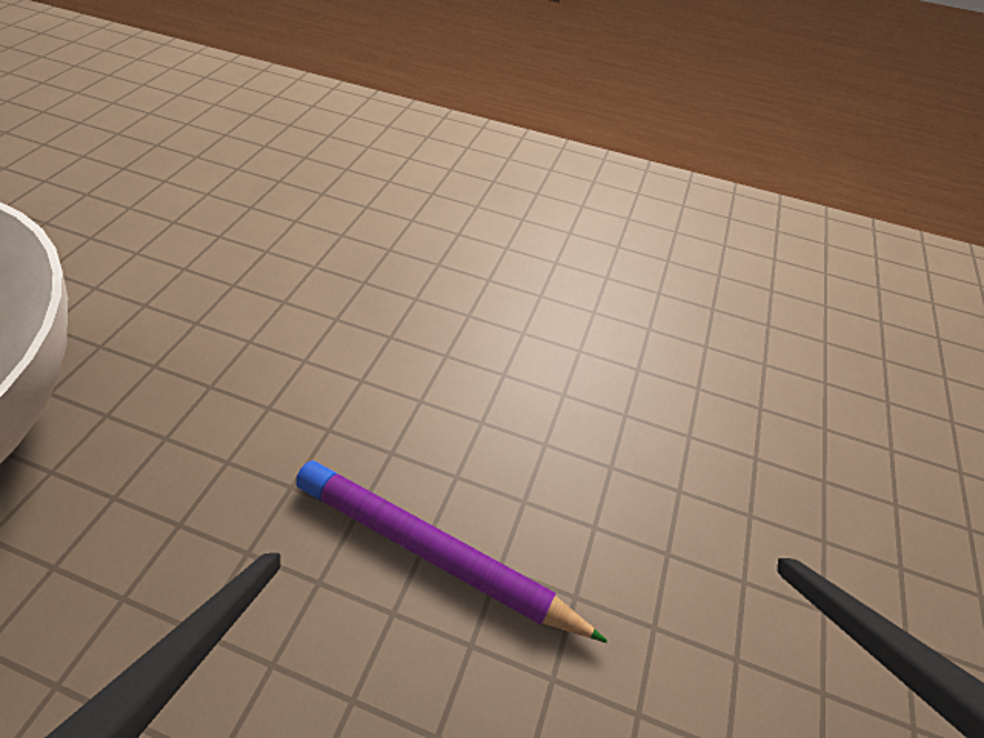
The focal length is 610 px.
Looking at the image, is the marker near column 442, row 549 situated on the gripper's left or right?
That's left.
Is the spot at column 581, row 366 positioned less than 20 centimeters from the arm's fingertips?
Yes
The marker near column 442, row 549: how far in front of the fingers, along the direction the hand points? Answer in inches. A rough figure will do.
About 3 inches along the axis.
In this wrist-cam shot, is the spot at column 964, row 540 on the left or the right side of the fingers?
Right, no doubt.
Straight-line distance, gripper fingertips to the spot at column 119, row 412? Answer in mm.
Close to 207 millimeters.
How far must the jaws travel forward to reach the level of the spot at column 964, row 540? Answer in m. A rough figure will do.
About 0.11 meters, forward only.
